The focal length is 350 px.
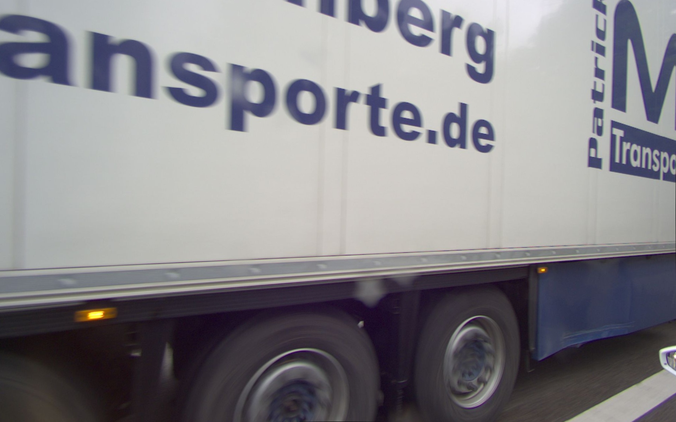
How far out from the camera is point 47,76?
40.5 inches

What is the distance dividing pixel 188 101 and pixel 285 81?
391 mm

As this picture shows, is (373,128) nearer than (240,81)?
No

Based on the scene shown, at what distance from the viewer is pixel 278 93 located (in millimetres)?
1374

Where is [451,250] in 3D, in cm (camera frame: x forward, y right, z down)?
(201, 64, 21)

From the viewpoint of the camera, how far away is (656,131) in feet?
11.4

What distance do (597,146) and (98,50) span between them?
3437 millimetres

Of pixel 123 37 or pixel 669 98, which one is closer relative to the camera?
pixel 123 37

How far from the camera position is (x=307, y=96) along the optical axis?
5.13ft

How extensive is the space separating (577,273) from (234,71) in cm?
285

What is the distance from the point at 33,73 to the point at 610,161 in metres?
3.89

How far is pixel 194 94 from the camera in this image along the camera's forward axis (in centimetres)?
136

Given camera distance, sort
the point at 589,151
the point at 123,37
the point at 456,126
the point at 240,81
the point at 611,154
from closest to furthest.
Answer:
the point at 123,37 < the point at 240,81 < the point at 456,126 < the point at 589,151 < the point at 611,154

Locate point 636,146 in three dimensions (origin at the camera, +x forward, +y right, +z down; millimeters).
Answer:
(3245, 2770, -601)

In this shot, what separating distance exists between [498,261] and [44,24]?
2501mm

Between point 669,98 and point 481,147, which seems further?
point 669,98

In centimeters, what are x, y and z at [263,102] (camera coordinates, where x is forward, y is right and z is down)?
(142, -31, -44)

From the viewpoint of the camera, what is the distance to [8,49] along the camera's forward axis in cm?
105

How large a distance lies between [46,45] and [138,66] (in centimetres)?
27

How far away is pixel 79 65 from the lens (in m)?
1.21

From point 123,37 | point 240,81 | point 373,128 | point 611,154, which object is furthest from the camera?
point 611,154

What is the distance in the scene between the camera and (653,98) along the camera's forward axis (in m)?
3.38

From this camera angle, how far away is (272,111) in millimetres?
1518
